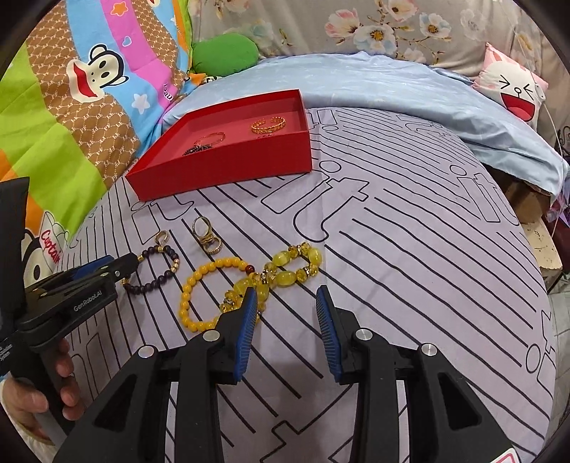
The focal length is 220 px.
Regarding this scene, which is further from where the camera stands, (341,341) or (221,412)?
(221,412)

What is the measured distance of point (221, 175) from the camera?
0.238 m

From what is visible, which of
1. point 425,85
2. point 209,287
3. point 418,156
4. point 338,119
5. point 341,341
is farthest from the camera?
point 425,85

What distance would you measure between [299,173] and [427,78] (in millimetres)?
817

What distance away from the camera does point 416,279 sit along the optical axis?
0.141m

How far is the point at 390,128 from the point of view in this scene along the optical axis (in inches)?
11.83

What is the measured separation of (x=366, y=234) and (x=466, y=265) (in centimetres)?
9.5

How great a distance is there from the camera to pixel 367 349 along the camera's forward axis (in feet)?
0.224

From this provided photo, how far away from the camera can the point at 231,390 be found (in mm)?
114

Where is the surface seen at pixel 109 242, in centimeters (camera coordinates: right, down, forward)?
(-23.4, 0.4, 22.4)

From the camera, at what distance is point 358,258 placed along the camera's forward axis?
162mm

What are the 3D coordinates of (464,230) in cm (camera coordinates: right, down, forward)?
(16.6, -0.8, 15.7)

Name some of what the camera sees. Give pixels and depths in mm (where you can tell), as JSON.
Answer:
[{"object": "pink cartoon pillow", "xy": [512, 88]}, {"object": "translucent yellow bracelet", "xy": [291, 271]}, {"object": "light blue sheet", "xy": [409, 92], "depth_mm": 374}, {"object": "opaque yellow bead bracelet", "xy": [200, 287]}, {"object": "red box", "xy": [228, 175], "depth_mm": 238}]

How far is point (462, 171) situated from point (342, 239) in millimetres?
210

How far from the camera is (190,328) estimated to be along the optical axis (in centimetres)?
14.3

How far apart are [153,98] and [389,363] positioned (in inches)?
26.99

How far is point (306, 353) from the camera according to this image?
4.91 inches

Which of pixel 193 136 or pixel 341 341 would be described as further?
pixel 193 136
